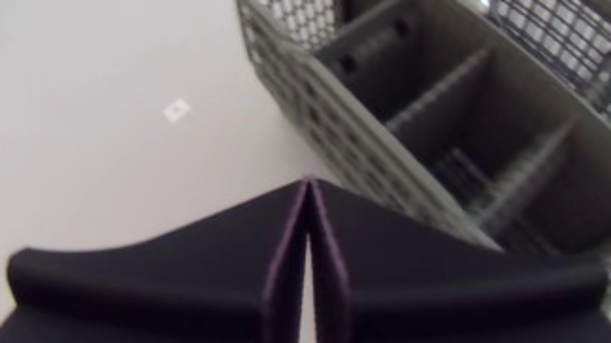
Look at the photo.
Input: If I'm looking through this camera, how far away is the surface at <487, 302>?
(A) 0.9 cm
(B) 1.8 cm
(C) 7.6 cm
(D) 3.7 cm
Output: D
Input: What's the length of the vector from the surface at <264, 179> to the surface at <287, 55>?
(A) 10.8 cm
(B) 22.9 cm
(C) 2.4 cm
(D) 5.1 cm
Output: A
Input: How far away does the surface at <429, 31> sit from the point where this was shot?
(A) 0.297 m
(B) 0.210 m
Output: B
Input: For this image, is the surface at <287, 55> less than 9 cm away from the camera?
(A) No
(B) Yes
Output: A
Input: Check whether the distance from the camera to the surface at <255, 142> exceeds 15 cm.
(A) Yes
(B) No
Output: A
